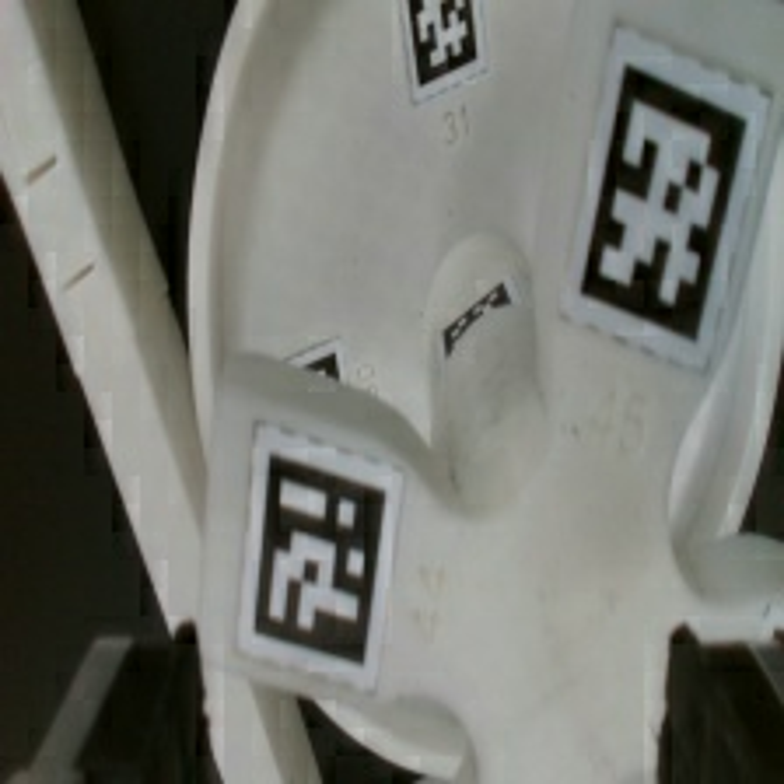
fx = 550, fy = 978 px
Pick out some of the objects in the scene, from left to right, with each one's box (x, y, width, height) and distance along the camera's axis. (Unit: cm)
- white plastic part: [0, 0, 318, 784]; 16.4 cm
- white plastic part: [189, 0, 595, 784]; 19.7 cm

